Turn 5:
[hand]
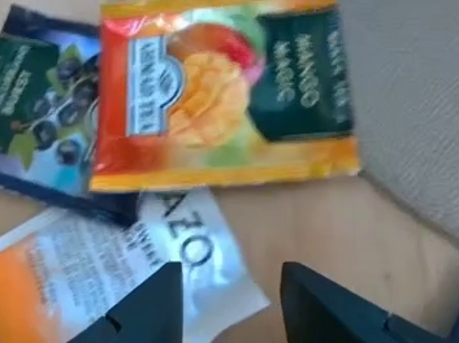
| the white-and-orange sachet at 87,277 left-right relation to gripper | Left. |
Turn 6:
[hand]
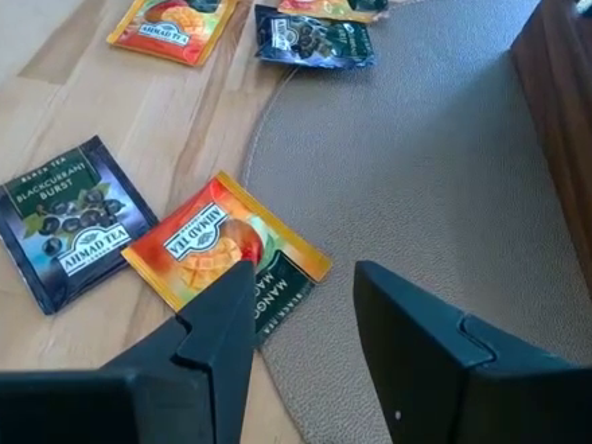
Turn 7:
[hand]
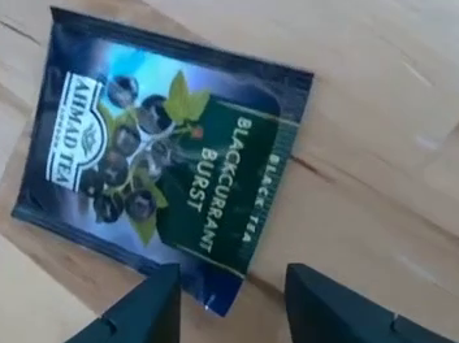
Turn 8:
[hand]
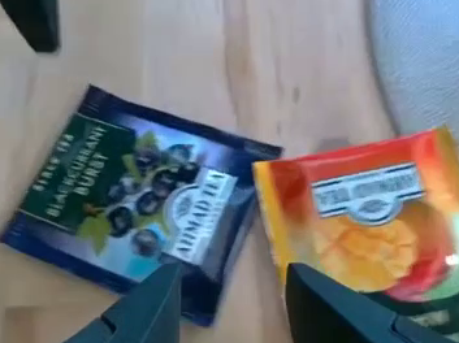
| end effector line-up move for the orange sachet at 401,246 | Right: 5.0 cm and up: 0.0 cm. |
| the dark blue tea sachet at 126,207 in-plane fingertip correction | Left: 3.5 cm and up: 0.7 cm. |
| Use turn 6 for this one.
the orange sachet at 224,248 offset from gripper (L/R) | Left: 3.3 cm. |
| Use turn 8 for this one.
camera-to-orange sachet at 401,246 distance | 12.6 cm. |
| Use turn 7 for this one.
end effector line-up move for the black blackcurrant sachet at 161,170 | Left: 2.1 cm and up: 2.4 cm. |
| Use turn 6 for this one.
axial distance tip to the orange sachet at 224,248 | 9.0 cm. |
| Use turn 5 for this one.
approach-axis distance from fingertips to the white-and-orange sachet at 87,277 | 1.8 cm. |
